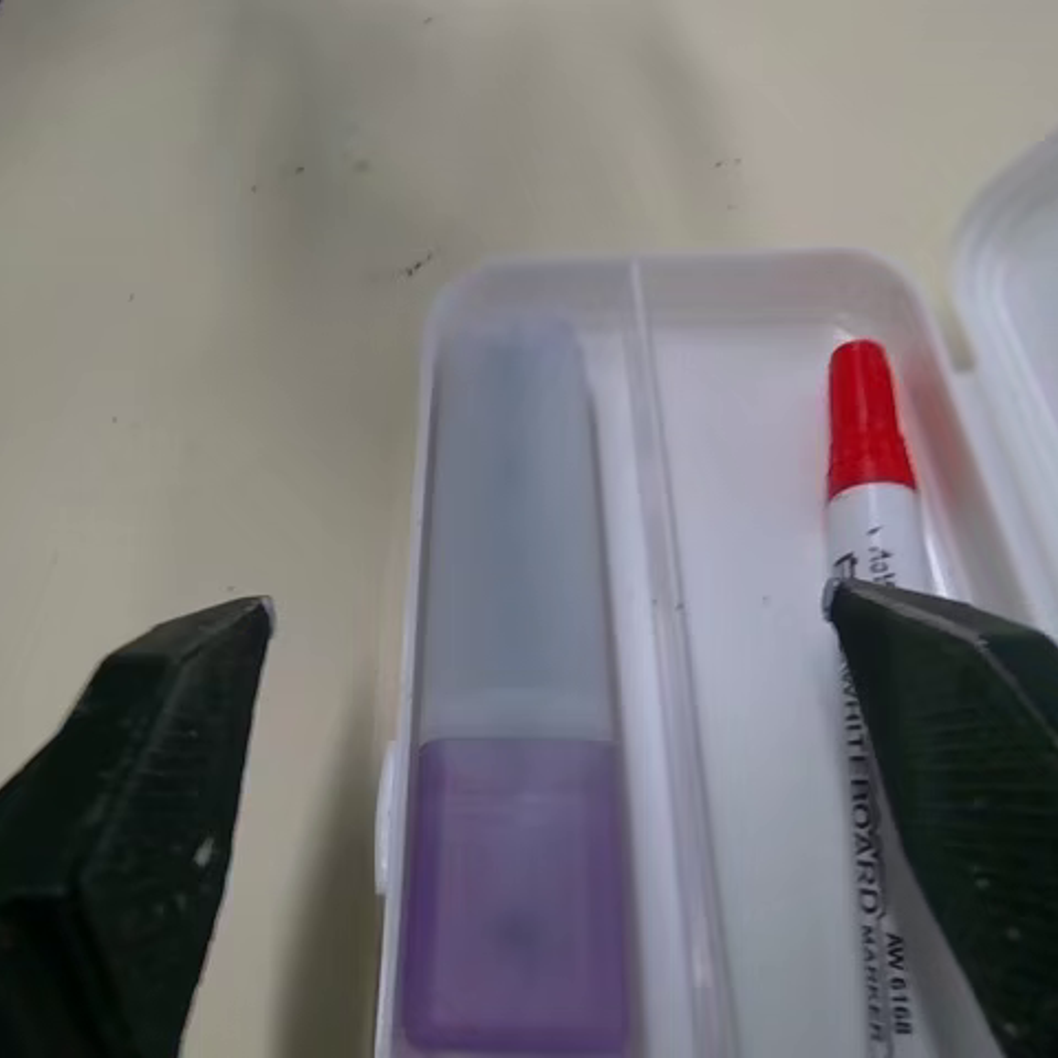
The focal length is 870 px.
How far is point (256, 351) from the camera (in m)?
0.179
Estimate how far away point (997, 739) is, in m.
0.070
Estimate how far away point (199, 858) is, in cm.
7.7
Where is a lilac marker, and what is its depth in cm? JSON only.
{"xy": [516, 849], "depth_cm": 10.9}
